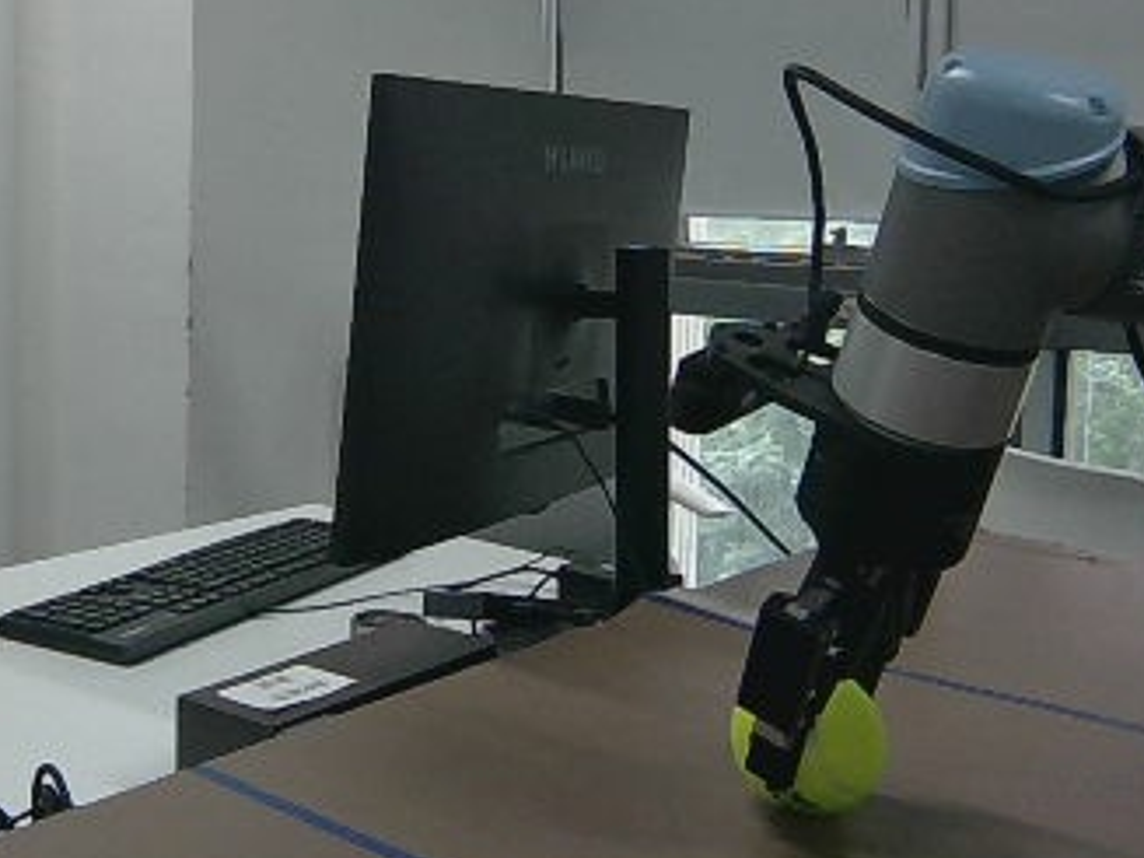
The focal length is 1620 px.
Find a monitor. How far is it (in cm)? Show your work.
Location: (516, 215)
Edges: (501, 520), (539, 91)
Size in pixels = √((539 - 501)² + (520 - 91)²) = 431 px
Actual size ≈ 31.4 cm
Depth = focal length × actual size / size in pixels = 1620 × 31.4 / 431 = 118.0 cm
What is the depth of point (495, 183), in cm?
113.3
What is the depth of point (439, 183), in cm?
107.3
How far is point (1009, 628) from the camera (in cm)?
104.0
